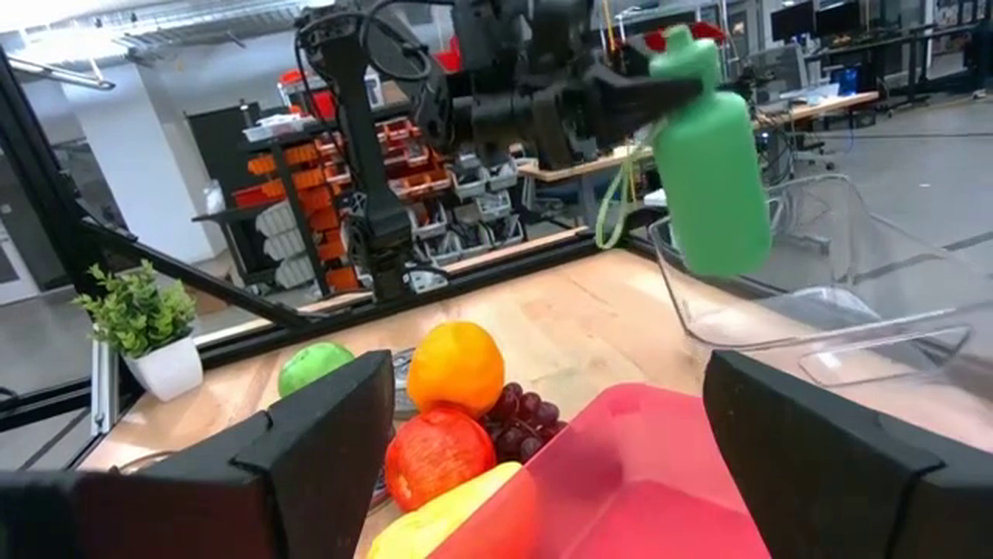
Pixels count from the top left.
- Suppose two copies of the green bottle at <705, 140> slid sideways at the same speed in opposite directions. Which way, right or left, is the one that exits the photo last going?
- Left
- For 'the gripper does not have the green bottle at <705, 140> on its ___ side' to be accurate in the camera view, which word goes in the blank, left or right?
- Left
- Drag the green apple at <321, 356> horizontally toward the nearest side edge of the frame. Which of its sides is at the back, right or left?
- Right
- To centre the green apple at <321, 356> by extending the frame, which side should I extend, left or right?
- Left
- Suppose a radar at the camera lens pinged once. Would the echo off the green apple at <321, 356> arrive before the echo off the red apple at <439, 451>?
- No
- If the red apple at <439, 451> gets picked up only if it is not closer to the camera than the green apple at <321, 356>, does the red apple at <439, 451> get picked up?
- No
